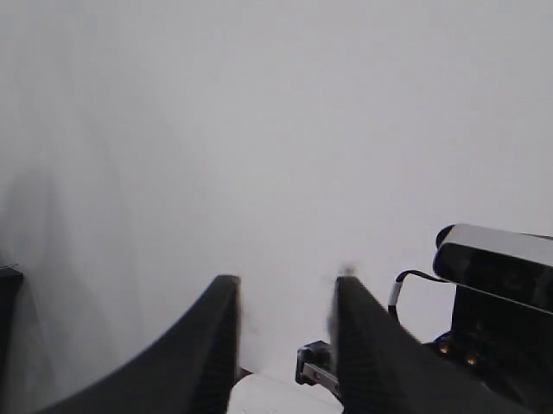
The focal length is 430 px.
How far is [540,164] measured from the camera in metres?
0.54

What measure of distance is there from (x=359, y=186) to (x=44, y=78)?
0.88 m

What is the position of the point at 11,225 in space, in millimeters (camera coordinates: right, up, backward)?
(-752, -105, -1220)

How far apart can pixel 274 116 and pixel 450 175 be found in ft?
0.99

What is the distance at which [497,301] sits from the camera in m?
0.21

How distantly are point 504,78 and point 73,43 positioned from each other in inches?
36.46

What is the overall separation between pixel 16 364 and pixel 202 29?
3.645 feet

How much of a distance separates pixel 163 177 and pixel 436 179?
0.55 meters

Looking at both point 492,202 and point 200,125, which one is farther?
point 200,125

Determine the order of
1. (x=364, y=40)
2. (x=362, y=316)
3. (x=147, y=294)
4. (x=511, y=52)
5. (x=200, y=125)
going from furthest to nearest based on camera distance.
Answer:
1. (x=147, y=294)
2. (x=200, y=125)
3. (x=364, y=40)
4. (x=511, y=52)
5. (x=362, y=316)

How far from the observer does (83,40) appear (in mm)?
997

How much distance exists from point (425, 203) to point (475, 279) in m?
0.43

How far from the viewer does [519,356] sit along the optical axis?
0.20 meters

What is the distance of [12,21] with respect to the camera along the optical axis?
1143 millimetres

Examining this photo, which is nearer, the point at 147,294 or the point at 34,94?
the point at 147,294

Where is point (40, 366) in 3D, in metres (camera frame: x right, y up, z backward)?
(-0.653, -0.490, -1.185)

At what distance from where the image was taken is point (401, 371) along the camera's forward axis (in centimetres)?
7.4

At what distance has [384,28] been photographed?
62.0 cm

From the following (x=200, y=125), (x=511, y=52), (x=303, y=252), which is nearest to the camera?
(x=511, y=52)

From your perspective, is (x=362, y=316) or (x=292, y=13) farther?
(x=292, y=13)

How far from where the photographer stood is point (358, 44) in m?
0.64

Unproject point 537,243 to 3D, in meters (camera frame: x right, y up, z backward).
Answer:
(0.115, -0.025, -0.192)

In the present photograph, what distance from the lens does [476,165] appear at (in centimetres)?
57.4
